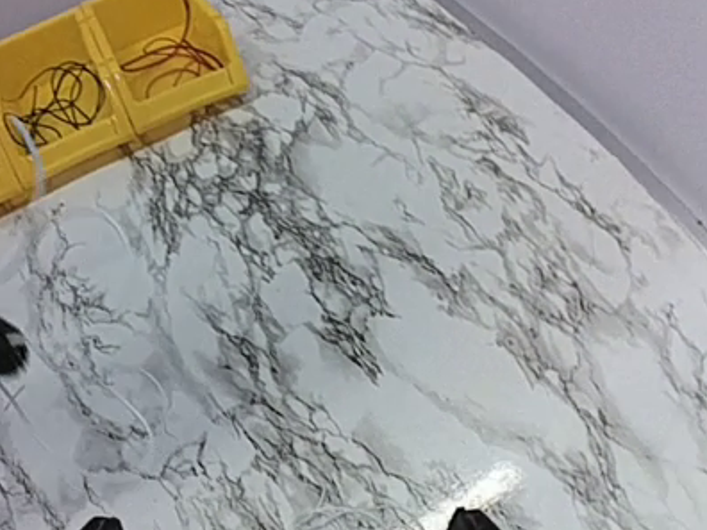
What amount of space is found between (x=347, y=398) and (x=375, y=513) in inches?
3.46

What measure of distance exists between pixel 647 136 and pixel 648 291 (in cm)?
16.3

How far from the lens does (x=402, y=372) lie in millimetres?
460

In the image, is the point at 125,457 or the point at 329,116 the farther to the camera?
the point at 329,116

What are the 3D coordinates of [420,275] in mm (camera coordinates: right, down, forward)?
(55, 9, 501)

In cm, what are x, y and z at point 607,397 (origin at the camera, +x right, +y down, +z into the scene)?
(19.9, 10.3, 44.7)

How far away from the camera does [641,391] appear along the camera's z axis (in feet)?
1.471

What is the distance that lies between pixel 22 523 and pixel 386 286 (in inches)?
13.56

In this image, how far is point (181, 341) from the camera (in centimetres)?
47.2

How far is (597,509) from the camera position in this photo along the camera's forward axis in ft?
1.328

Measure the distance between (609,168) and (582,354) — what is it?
0.643 feet

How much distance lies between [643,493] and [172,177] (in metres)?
0.486

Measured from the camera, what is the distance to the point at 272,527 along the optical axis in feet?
1.316

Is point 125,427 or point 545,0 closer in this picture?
point 125,427

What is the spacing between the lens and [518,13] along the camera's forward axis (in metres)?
0.621

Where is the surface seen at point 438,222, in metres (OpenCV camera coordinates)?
(0.073, -0.036, 0.527)

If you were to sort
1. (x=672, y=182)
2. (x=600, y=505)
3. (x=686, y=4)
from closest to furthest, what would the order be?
(x=600, y=505) → (x=686, y=4) → (x=672, y=182)

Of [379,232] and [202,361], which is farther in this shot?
[379,232]

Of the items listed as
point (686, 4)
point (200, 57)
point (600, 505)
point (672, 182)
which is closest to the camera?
point (600, 505)

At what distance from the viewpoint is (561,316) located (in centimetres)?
48.1

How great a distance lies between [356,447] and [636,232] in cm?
31.2

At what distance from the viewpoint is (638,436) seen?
1.414 ft

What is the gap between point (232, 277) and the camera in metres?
0.501
